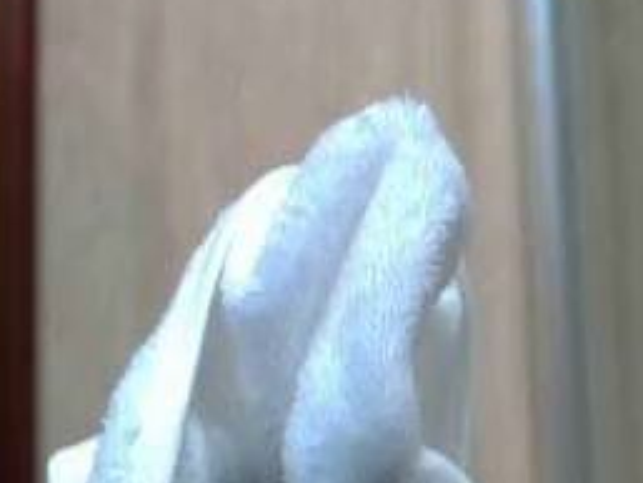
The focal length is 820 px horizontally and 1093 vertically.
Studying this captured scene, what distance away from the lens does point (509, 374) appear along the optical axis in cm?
77.9

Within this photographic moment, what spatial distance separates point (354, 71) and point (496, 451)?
0.960ft

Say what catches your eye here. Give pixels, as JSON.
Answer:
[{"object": "towel", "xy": [321, 349]}]

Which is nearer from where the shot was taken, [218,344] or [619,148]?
[218,344]

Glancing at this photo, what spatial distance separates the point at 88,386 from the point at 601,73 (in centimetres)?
53.5

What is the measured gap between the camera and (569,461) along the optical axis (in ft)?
2.521

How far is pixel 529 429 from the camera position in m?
0.785

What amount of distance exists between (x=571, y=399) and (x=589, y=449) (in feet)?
0.123

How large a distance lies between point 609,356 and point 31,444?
523 millimetres

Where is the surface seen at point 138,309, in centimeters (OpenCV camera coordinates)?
(-12.8, 3.5, 56.2)

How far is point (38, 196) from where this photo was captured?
521mm

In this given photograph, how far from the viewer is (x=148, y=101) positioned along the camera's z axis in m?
0.584

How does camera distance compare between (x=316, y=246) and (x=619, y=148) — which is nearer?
(x=316, y=246)

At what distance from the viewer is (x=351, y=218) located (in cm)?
20.6

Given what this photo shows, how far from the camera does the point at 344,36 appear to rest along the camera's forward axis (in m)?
0.700

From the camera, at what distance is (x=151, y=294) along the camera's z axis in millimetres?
568

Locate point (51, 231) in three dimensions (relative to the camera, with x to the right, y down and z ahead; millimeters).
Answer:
(-179, -5, 534)
